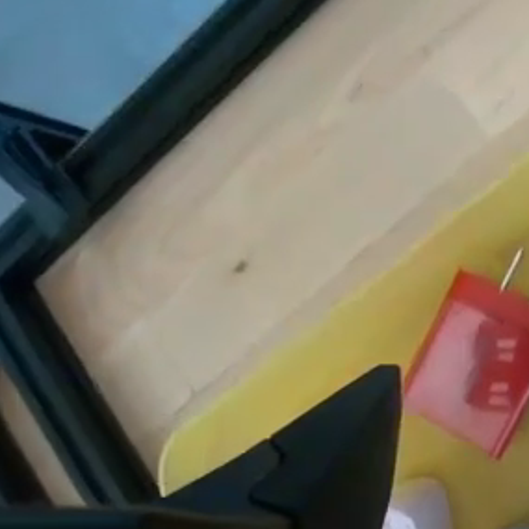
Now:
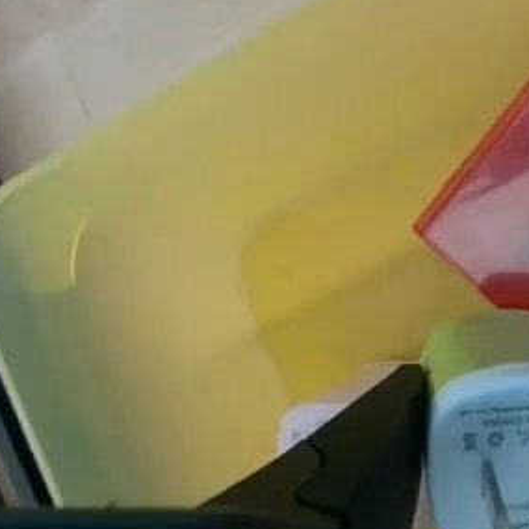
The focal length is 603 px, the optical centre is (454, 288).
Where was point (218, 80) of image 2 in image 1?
[257, 329]
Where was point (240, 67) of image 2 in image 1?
[270, 319]
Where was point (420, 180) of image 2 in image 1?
hidden
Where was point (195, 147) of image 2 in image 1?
[249, 373]
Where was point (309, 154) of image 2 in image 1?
[323, 364]
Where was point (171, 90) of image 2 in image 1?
[228, 340]
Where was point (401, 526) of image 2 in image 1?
on the gripper
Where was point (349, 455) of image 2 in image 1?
on the gripper
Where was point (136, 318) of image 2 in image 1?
hidden
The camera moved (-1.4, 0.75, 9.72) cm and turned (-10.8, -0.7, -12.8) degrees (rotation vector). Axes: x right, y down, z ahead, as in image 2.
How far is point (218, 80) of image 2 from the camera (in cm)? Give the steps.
In image 1: (257, 329)
Lens distortion: small
Without the rotation = (257, 329) rotated by (10.8, 0.7, 12.8) degrees = (271, 172)
Disparity in y = 172 - 80 = 92 px
Pixels from centre = 172 - 288 = -116 px
Depth = (focal length * move down - pixels from centre * move ahead) / disparity = (603 * 0.75 - (-116) * 9.72) / 92 = (452.25 - (-1127.52)) / 92 = 1579.77 / 92 = 17.2 cm
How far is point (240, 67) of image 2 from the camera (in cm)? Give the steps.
In image 1: (270, 319)
Lens distortion: small
Without the rotation = (270, 319) rotated by (10.8, 0.7, 12.8) degrees = (286, 164)
Disparity in y = 164 - 67 = 97 px
Pixels from centre = 164 - 288 = -124 px
Depth = (focal length * move down - pixels from centre * move ahead) / disparity = (603 * 0.75 - (-124) * 9.72) / 97 = (452.25 - (-1205.28)) / 97 = 1657.53 / 97 = 17.1 cm
